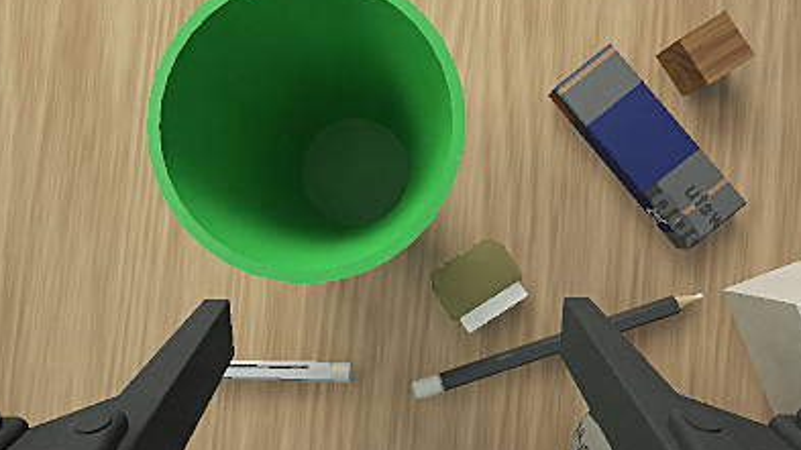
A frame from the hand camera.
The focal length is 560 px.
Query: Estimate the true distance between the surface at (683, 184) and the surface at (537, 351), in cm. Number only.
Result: 9
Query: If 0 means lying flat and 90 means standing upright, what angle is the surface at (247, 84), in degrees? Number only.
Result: 84
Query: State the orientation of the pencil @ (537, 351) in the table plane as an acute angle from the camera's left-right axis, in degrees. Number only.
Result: 19
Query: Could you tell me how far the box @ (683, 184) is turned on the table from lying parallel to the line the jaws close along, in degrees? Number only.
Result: 52
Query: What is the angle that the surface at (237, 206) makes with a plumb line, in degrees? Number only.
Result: 6
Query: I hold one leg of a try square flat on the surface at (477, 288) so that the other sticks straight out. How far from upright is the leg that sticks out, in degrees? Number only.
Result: 1
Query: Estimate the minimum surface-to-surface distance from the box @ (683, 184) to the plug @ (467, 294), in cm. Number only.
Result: 6
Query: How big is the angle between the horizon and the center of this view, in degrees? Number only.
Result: 88
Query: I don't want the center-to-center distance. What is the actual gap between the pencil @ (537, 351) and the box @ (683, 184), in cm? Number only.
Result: 2
